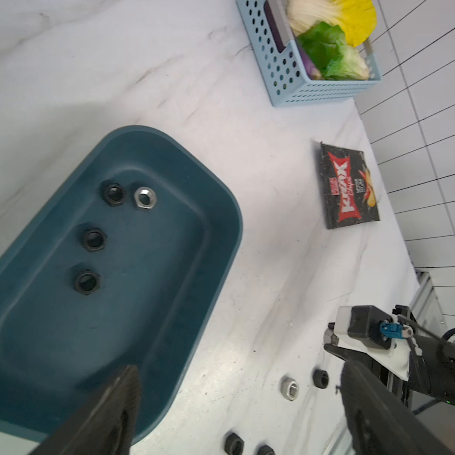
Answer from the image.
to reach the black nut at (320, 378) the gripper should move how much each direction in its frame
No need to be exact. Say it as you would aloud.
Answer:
fourteen centimetres to the right, twenty-eight centimetres down, nineteen centimetres forward
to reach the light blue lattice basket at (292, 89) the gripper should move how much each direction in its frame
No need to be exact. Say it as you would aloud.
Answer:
ten centimetres to the right, nine centimetres up, forty centimetres forward
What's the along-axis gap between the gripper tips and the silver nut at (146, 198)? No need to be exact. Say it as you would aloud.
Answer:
twenty-one centimetres
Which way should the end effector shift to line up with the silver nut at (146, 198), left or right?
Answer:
left
